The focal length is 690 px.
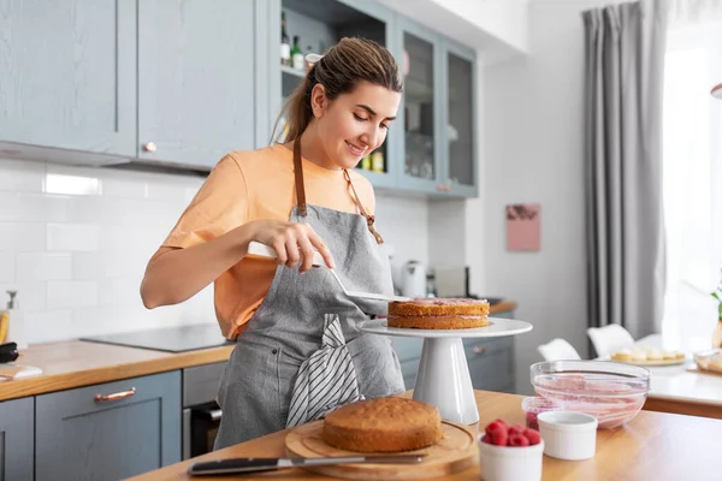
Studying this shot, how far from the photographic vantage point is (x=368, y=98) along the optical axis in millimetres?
1404

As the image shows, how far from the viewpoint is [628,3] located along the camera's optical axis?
3725 mm

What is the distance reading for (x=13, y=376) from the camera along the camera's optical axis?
67.6 inches

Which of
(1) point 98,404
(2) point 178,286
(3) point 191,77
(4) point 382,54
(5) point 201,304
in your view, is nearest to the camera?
(2) point 178,286

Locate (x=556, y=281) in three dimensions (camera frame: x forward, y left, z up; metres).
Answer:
(4.11, -1.16, -0.25)

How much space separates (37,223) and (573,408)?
1911 mm

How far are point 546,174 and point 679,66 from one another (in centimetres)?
91

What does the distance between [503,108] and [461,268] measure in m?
1.10

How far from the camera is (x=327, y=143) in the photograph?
4.80 ft

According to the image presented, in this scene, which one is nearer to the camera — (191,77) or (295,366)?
(295,366)

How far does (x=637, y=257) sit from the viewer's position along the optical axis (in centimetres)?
366

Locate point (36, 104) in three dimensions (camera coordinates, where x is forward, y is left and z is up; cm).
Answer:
(198, 93, 39)

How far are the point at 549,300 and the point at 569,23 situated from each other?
5.31 feet

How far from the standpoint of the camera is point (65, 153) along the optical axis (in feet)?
7.08

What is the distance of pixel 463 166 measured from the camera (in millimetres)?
4078

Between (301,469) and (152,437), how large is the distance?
1.25 meters

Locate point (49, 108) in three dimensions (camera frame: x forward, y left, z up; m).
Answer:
(2.01, 0.90, 0.38)

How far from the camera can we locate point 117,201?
2613 millimetres

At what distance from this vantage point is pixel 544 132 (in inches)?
163

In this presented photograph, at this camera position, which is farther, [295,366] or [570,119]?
[570,119]

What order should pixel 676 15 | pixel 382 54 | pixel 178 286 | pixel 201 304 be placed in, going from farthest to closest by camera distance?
1. pixel 676 15
2. pixel 201 304
3. pixel 382 54
4. pixel 178 286

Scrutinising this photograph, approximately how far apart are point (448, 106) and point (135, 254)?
204cm

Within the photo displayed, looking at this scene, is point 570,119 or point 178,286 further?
point 570,119
